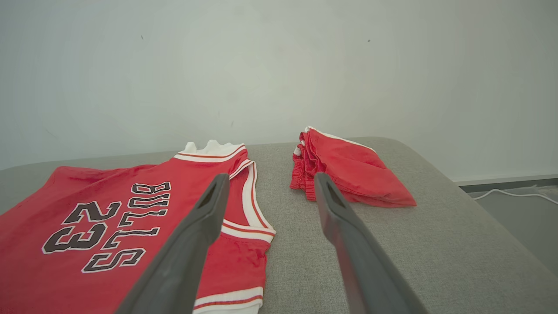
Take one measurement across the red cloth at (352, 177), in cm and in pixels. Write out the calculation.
True size ≈ 19.1 cm
Opposite edges: (293, 157), (413, 199)
Apparent size = sqrt((413 - 293)^2 + (199 - 157)^2) = 127 px
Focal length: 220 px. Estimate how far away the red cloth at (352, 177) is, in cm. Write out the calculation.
Distance = focal length * true size / apparent size = 220 * 19.1 / 127 = 33.1 cm
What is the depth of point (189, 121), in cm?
61.1
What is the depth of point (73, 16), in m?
0.47
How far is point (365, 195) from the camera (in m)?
0.28
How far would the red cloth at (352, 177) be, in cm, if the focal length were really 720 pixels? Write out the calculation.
Distance = focal length * true size / apparent size = 720 * 19.1 / 127 = 108.3 cm
